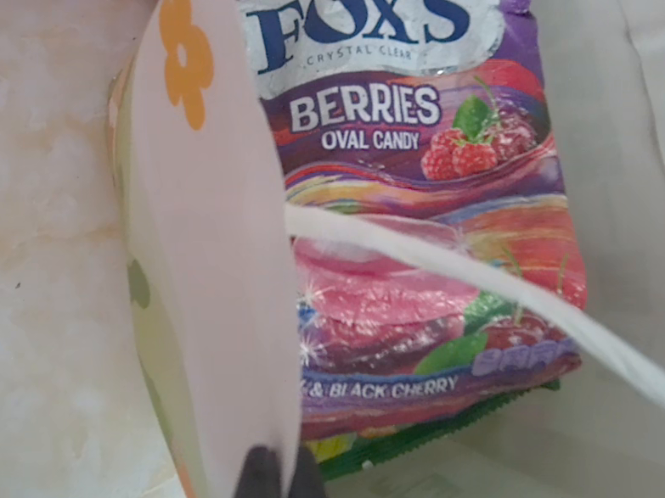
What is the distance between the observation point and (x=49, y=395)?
0.299 m

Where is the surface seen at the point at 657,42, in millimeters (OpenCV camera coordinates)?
(112, -68, 200)

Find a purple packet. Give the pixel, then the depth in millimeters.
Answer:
(408, 140), 175 millimeters

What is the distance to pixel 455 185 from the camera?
0.587 ft

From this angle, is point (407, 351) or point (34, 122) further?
point (34, 122)

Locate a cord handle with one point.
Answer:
[495,280]

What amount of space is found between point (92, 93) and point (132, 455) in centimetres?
18.5

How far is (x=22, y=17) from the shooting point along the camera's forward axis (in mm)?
283

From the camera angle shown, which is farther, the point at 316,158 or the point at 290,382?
the point at 316,158

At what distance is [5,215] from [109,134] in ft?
0.217

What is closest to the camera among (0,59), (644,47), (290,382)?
(290,382)

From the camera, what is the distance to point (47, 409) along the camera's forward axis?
0.980ft

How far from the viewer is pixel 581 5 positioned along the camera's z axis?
0.677 feet

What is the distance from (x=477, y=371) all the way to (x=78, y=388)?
21.7 centimetres

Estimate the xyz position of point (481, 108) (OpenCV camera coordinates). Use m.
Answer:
(0.046, -0.042, 0.178)

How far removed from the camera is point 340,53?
6.73 inches

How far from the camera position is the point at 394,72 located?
17.3 centimetres

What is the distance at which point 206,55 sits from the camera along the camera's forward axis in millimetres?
95
